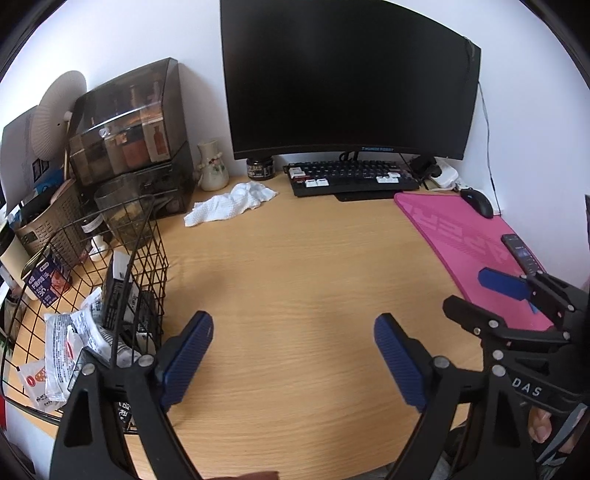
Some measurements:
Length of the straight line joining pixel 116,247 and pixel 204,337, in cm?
39.0 centimetres.
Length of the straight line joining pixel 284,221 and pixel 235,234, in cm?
8.6 centimetres.
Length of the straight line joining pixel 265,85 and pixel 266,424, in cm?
43.8 centimetres.
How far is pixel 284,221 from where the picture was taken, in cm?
39.0 centimetres.
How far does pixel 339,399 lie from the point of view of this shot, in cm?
18.3 centimetres.
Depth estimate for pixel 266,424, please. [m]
0.166 metres.
